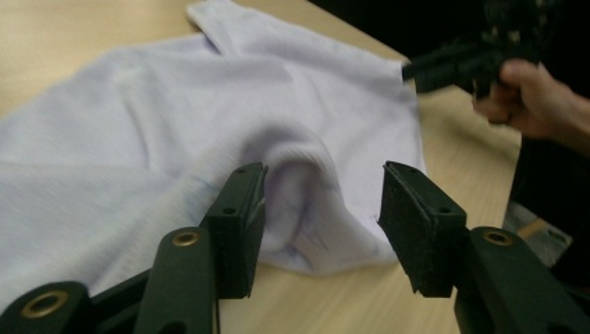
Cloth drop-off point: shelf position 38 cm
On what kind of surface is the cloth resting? The cloth is resting on a pale wooden table.
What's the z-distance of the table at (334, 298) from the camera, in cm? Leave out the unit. 19.9
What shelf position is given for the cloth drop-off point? 38 cm
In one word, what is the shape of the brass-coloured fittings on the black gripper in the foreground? Round
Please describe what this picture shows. A black two-fingered gripper is positioned over a crumpled white cloth on a light wooden surface, while a hand holds another black device at the upper right.
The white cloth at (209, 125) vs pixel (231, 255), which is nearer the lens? pixel (231, 255)
